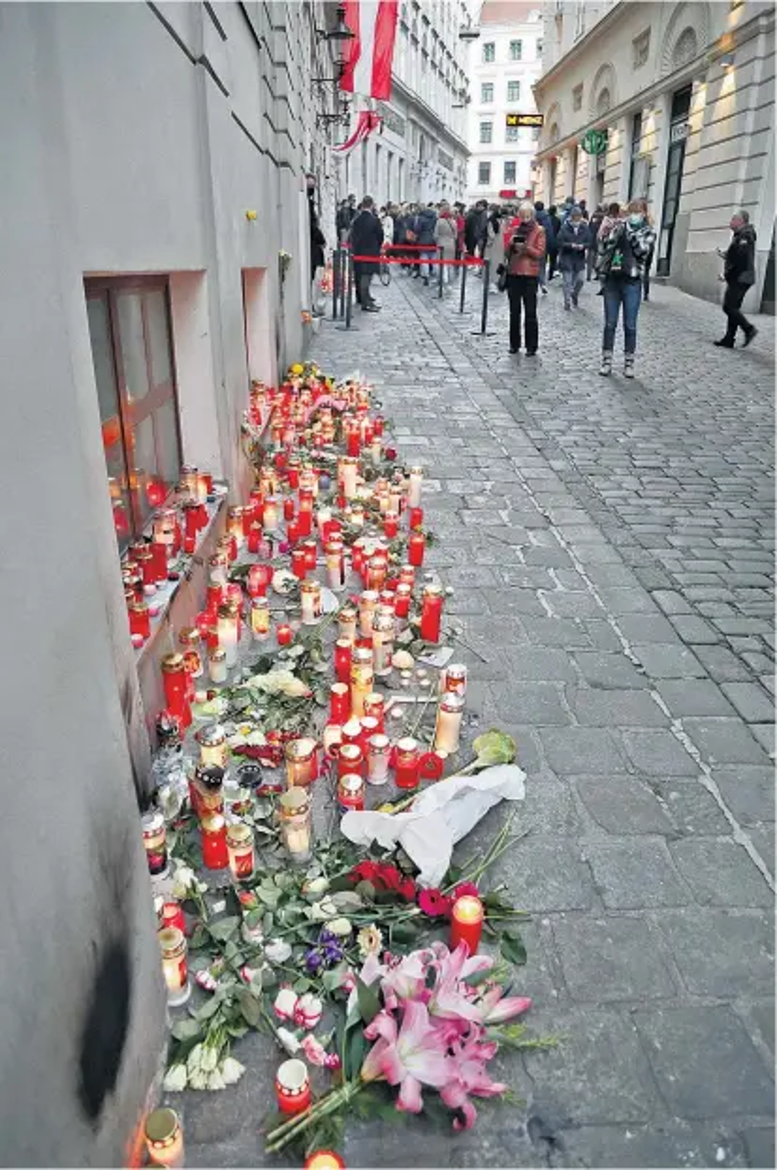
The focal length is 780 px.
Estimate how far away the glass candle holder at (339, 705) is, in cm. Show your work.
Opposite edges: (341, 685), (340, 725)
True size ≈ 17.0 cm
Apparent size = √((341 - 340)² + (725 - 685)²) = 40 px
Distance from the camera = focal length · true size / apparent size = 780 · 17.0 / 40 = 331.5 cm
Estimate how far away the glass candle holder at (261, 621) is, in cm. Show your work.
Opposite edges: (260, 597), (259, 640)
True size ≈ 22.8 cm
Apparent size = √((260 - 259)² + (640 - 597)²) = 43 px
Distance from the camera = focal length · true size / apparent size = 780 · 22.8 / 43 = 413.6 cm
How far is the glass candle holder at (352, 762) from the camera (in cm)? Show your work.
Opposite edges: (350, 743), (350, 774)
True size ≈ 11.6 cm
Apparent size = 774 - 743 = 31 px
Distance from the camera = focal length · true size / apparent size = 780 · 11.6 / 31 = 291.9 cm
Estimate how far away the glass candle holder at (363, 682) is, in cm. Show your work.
Opposite edges: (363, 647), (359, 717)
True size ≈ 30.7 cm
Apparent size = √((363 - 359)² + (717 - 647)²) = 70 px
Distance from the camera = focal length · true size / apparent size = 780 · 30.7 / 70 = 342.1 cm
